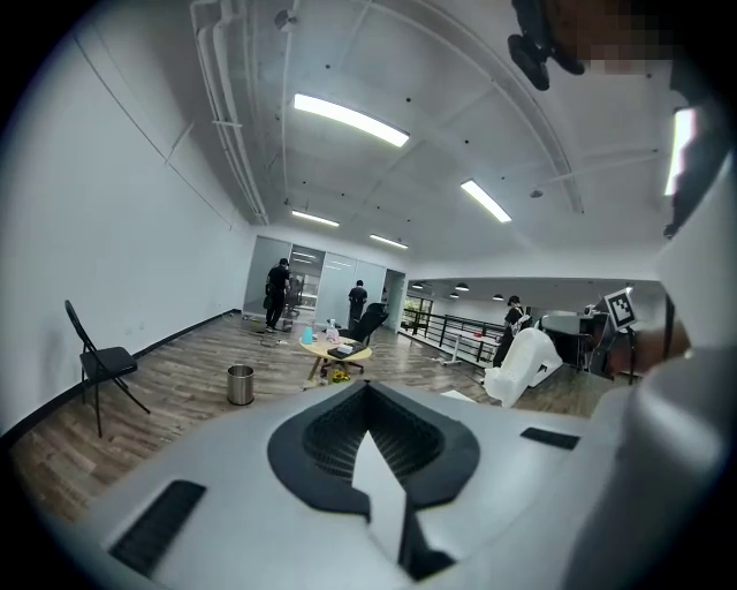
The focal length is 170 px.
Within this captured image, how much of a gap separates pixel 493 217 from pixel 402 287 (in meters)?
3.51

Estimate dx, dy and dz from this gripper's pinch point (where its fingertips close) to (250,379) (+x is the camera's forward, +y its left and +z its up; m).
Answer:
(1.187, 1.048, -0.705)

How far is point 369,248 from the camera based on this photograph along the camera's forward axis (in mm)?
5798

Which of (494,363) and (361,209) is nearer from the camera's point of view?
(494,363)

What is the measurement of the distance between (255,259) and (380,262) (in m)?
3.99

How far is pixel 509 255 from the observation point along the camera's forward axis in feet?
10.45

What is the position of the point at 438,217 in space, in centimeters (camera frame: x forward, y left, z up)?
(439.8, -195.9, 214.9)

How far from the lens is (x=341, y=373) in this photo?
1.46 metres

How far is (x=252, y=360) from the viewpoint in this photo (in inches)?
81.05

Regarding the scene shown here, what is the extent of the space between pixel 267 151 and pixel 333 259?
3.44m

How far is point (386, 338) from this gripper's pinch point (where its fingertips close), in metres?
5.30

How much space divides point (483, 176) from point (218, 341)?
17.529ft

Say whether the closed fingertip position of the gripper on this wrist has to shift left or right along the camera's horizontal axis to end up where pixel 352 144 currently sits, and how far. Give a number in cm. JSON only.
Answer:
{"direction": "left", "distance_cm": 26.0}

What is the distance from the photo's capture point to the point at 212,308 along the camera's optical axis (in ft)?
9.78

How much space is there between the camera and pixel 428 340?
535.2cm

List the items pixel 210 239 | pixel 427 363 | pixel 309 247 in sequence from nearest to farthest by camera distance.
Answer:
pixel 210 239 → pixel 427 363 → pixel 309 247

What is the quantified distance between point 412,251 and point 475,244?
8.225ft

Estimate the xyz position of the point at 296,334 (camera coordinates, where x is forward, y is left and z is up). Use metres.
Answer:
(3.763, 1.609, -0.911)

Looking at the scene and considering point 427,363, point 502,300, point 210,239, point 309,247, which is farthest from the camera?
point 309,247

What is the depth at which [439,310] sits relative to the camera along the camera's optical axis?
5.86m

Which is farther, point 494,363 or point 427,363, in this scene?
point 427,363

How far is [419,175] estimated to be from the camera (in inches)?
119.28

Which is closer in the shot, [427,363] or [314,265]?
[427,363]

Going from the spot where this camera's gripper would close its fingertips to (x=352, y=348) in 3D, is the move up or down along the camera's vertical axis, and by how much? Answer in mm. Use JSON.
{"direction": "down", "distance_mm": 361}

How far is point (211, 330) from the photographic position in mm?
2574

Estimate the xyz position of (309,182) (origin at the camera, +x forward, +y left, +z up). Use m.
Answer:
(3.833, 1.458, 2.827)

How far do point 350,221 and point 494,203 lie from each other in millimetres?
4381
